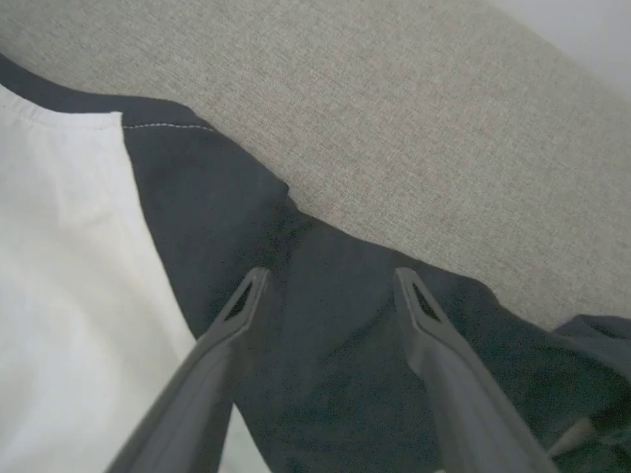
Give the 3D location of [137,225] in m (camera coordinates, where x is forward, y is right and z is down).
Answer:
(0.143, -0.077, -0.005)

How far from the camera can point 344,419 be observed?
14.4 centimetres

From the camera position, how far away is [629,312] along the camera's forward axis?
17.9 centimetres

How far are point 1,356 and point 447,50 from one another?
28.0cm

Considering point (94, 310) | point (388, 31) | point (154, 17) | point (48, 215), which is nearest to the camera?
point (94, 310)

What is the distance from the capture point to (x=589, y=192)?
0.195 meters

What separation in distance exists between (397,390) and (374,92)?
161 mm

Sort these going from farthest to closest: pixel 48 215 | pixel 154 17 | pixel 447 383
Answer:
pixel 154 17 → pixel 48 215 → pixel 447 383

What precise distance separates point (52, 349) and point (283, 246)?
9.8cm

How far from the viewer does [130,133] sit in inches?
6.14

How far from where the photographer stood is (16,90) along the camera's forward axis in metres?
0.163

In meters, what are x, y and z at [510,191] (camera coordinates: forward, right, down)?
(0.185, 0.115, -0.027)

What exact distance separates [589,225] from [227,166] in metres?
0.214

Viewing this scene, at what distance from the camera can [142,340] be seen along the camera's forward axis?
0.428 feet

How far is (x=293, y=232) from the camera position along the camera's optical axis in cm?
16.1

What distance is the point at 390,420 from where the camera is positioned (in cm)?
14.5

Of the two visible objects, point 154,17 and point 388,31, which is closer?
point 154,17

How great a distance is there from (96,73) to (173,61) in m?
0.039

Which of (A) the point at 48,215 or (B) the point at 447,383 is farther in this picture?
(A) the point at 48,215

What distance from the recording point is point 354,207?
0.169m

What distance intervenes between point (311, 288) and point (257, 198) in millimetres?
49

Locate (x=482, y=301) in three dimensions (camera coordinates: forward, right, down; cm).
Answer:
(16.1, 8.5, 3.3)

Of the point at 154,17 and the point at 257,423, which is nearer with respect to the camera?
the point at 257,423
